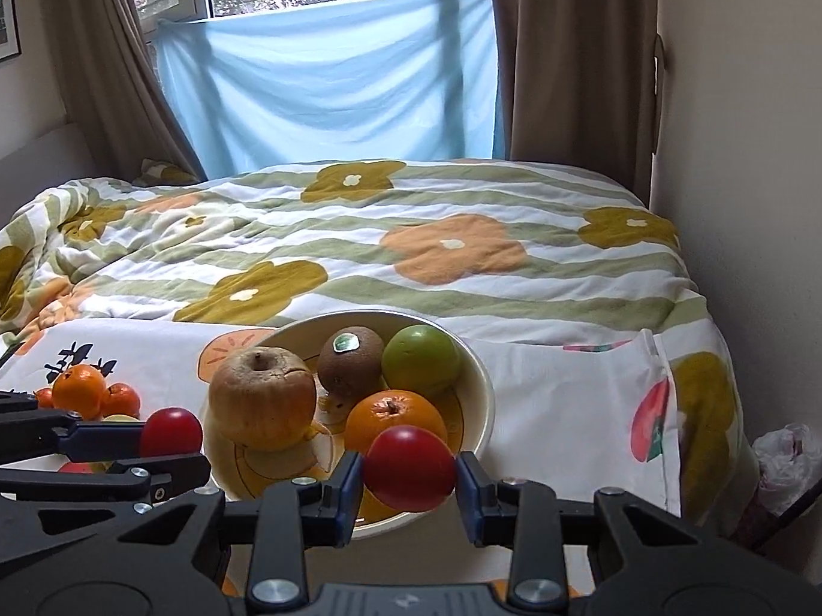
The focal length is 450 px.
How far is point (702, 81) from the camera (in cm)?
76.1
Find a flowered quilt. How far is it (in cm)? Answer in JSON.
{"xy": [537, 253], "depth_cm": 83.0}
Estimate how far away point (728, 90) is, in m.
0.660
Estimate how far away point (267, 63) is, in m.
1.331
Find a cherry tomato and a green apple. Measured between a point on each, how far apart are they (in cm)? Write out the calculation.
Cherry tomato: at (407, 464), depth ≈ 13.3 cm
Green apple: at (421, 359), depth ≈ 29.6 cm
Gap across the image ≈ 3.3 cm
Depth gap = 29.6 − 13.3 = 16.3 cm
Distance = √(gap across the image² + depth gap²) = √(3.3² + 16.3²) = 16.6 cm
